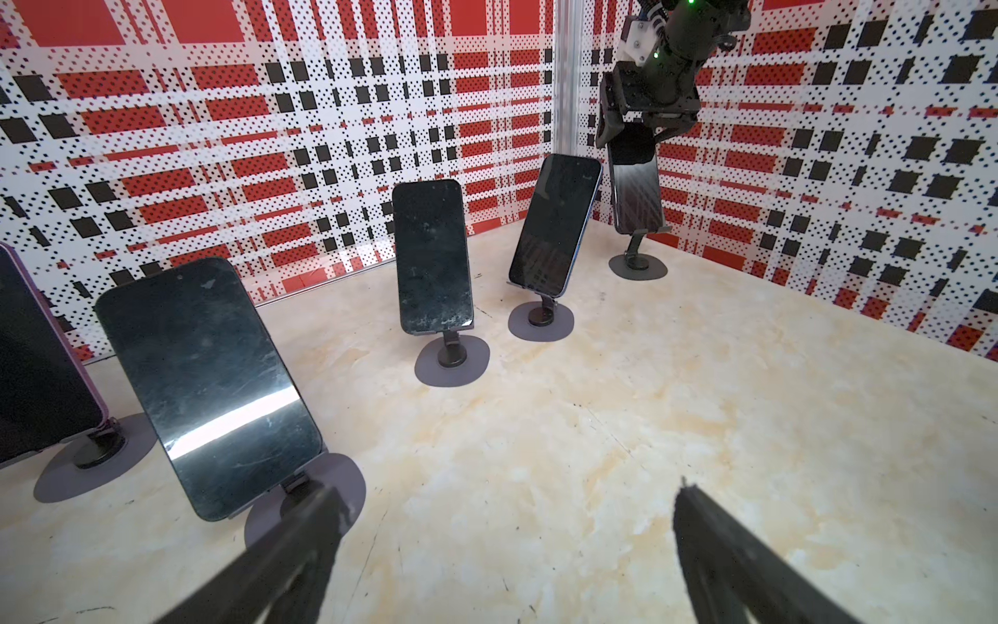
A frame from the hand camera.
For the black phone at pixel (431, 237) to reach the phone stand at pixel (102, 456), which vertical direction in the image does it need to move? Down
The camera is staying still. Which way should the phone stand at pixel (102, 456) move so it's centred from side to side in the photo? Right
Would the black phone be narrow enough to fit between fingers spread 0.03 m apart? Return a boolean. False
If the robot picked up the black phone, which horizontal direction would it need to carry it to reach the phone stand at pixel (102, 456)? Left
